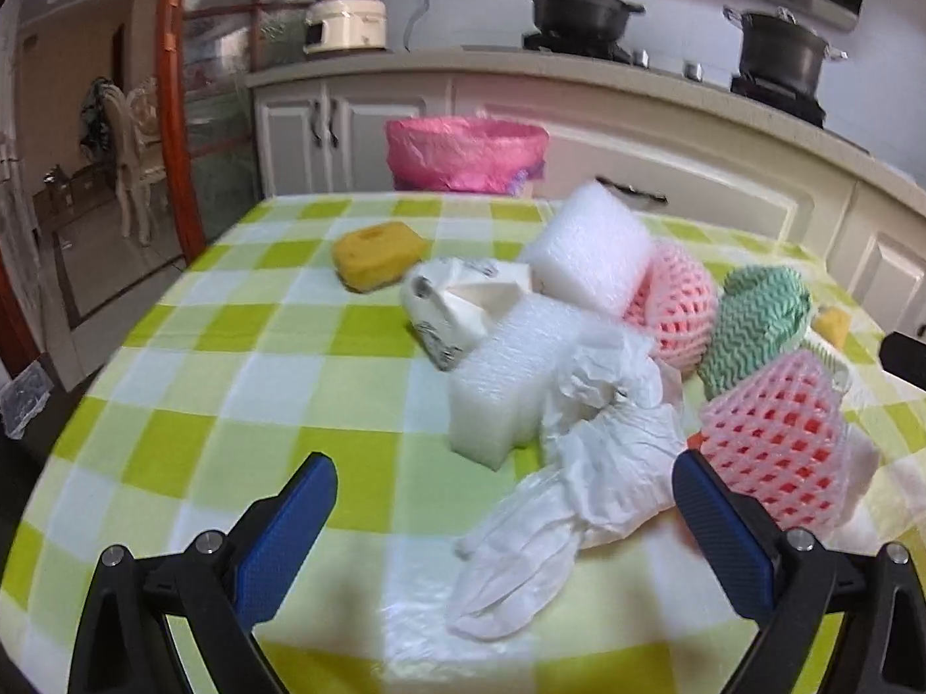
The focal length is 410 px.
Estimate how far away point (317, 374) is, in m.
0.227
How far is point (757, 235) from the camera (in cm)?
52.7
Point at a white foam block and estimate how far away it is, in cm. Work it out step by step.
Location: (590, 258)
Endpoints: (551, 220), (635, 293)
Size in the image = √((635 − 551)² + (293 − 220)²) = 111 px
Physical size ≈ 6.4 cm
Depth = focal length × physical size ÷ size in the image = 410 × 6.4 ÷ 111 = 23.6 cm
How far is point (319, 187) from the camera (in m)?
0.982
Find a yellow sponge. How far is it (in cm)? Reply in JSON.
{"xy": [370, 258], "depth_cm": 28.7}
